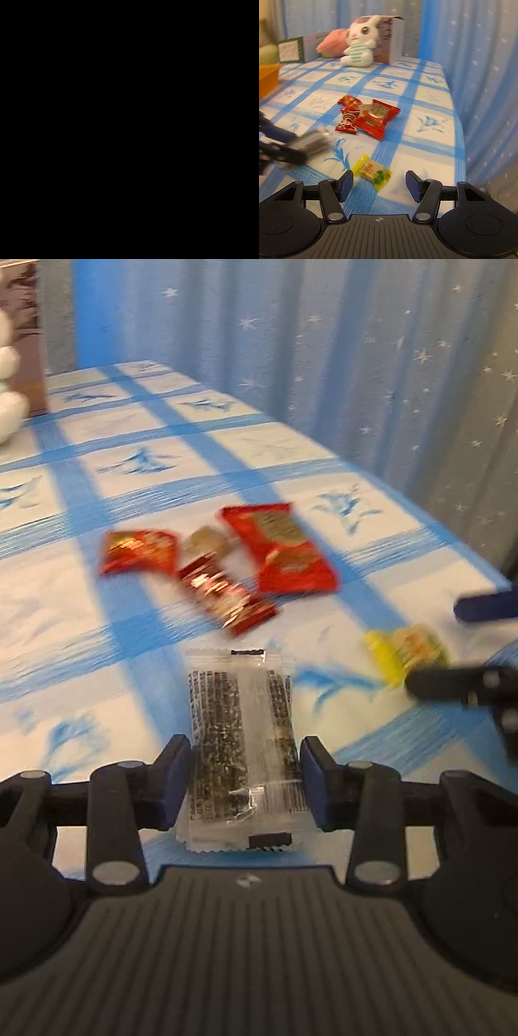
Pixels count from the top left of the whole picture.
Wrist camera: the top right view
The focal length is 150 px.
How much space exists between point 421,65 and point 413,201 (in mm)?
527

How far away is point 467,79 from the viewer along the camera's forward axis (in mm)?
582

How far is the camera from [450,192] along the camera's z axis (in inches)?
3.27

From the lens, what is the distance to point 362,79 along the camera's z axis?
0.384 metres

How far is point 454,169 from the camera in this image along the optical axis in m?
0.188

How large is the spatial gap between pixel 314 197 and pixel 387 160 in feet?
0.412

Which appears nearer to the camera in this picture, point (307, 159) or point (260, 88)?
point (307, 159)

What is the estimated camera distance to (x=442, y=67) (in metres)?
0.622

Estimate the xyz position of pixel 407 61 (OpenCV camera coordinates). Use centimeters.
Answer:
(8.3, -27.8, 56.6)

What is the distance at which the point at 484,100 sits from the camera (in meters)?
0.552

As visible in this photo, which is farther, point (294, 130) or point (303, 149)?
point (294, 130)

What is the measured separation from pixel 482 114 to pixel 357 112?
1.943 ft

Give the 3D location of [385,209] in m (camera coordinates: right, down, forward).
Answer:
(-0.002, 0.085, 0.144)

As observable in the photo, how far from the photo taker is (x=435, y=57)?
2.043ft

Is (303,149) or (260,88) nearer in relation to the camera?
(303,149)

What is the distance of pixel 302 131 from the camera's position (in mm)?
224

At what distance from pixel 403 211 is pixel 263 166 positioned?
5.93 inches
